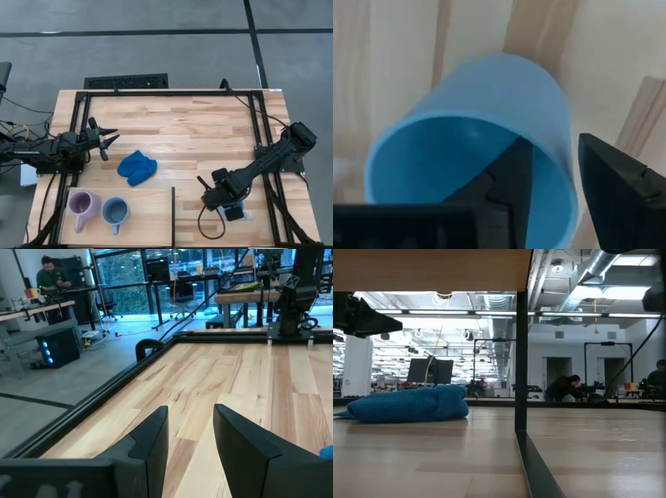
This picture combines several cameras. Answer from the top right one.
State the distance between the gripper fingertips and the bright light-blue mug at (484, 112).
Estimated at 35 mm.
